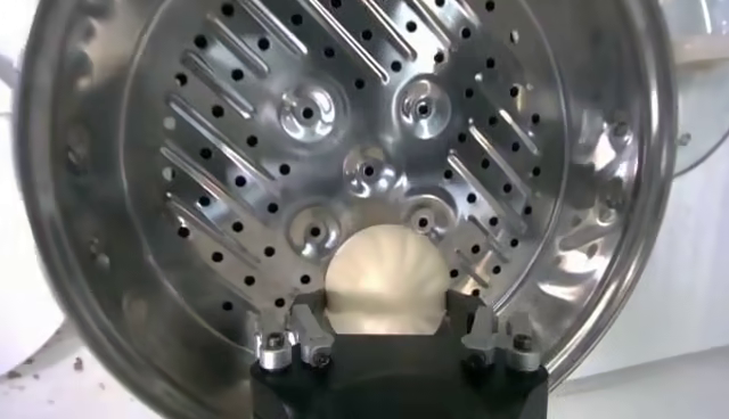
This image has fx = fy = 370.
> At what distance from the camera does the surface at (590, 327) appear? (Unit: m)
0.200 metres or so.
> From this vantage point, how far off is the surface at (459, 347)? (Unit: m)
Roughly 0.156 metres.
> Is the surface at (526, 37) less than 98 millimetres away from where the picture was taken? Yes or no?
No.
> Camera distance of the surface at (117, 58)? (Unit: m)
It's roughly 0.168 metres from the lens.
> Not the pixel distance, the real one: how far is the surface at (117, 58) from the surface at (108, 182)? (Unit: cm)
5.7 centimetres or so.
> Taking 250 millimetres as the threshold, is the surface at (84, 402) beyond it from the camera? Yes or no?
Yes.
